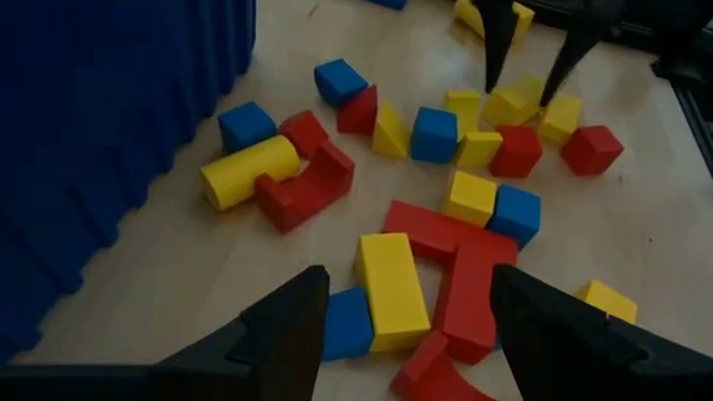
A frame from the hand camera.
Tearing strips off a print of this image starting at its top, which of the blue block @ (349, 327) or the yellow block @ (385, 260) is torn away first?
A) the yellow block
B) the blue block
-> A)
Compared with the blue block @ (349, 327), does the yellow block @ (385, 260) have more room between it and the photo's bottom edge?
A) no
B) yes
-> B)
